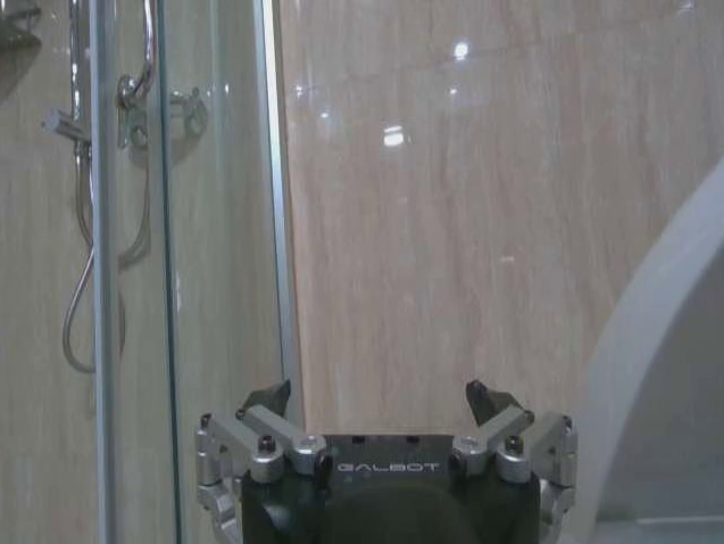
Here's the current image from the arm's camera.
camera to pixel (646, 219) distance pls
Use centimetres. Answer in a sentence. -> The camera's distance to pixel (646, 219) comes out to 74.0 centimetres.
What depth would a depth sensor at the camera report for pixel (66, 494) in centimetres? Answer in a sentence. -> In this image, the depth of pixel (66, 494) is roughly 86.6 centimetres.
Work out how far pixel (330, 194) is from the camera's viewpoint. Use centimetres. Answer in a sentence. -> Pixel (330, 194) sits 82.9 centimetres from the camera.
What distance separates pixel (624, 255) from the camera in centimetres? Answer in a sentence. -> Pixel (624, 255) is at a depth of 74.6 centimetres.
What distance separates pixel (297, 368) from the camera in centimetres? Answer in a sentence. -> Pixel (297, 368) is at a depth of 80.1 centimetres.
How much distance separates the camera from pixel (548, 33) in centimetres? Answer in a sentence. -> The z-distance from the camera to pixel (548, 33) is 78.3 centimetres.
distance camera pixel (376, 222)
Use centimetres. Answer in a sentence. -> Pixel (376, 222) has a depth from the camera of 81.1 centimetres.
